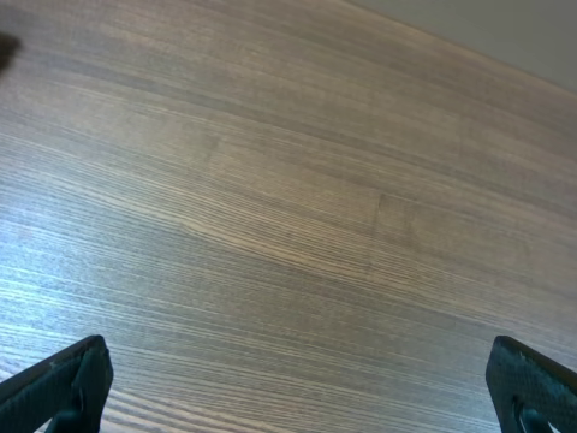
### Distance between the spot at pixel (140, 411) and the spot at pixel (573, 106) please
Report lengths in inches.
24.4 inches

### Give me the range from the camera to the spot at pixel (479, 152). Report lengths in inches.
17.1 inches

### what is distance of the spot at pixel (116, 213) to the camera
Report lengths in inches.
12.2 inches

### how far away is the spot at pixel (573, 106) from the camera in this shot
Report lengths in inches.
20.3 inches

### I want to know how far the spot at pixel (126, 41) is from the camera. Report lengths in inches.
15.3 inches

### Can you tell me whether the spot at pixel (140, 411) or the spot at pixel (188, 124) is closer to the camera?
the spot at pixel (140, 411)

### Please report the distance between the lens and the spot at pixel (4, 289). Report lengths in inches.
10.6 inches

